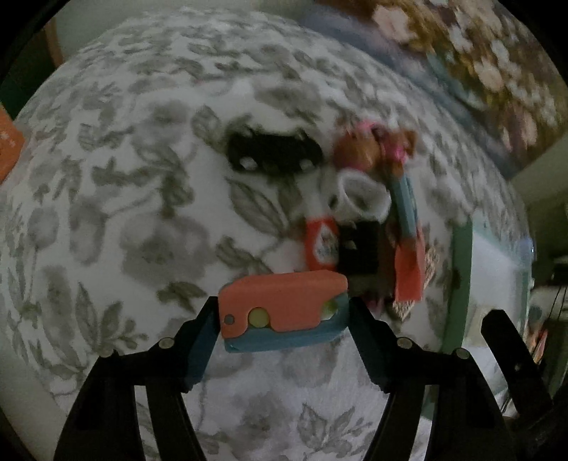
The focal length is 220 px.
I'd like to know which is nearer the camera: point (x=174, y=135) or point (x=132, y=318). Reply in plain English.
In the comparison between point (x=174, y=135) and point (x=132, y=318), the closer to the camera is point (x=132, y=318).
How far is point (x=168, y=255) from me, looking through this camera? Reply in plain English.
From the lens, point (x=168, y=255) is about 14.2 cm away.
Say how far point (x=201, y=125) is from point (x=440, y=145). Reply in plain English.
The straight-line distance between point (x=201, y=125) and point (x=440, y=145) is 32.1 cm.
Is point (x=201, y=125) out past 26 cm from the camera?
No.
Taking 18 cm as the threshold, is point (x=440, y=145) beyond it from the camera?
Yes.
I'm trying to tell which is farther from the camera, point (x=345, y=243) or point (x=382, y=75). Reply in plain English.
From the camera's viewpoint, the farther of point (x=345, y=243) and point (x=382, y=75) is point (x=382, y=75).
